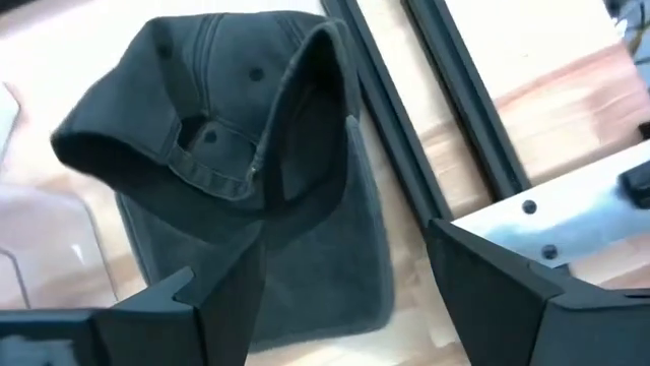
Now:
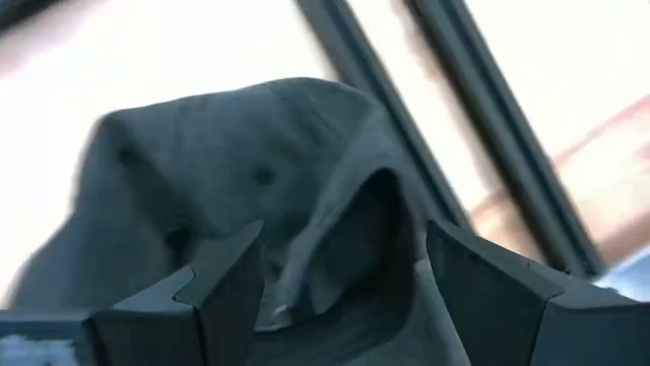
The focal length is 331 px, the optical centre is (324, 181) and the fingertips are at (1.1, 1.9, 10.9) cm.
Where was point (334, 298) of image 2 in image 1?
[300, 187]
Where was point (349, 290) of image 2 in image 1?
[312, 185]
